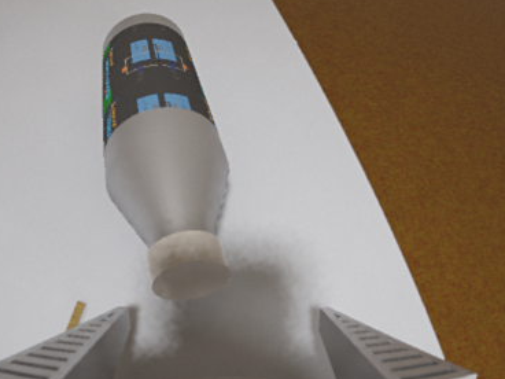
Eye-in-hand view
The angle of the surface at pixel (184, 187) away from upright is 63 degrees.
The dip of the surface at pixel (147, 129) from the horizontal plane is 14 degrees.
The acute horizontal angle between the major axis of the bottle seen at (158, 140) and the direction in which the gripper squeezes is 75 degrees.
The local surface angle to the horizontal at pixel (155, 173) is 29 degrees.
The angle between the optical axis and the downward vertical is 42 degrees.
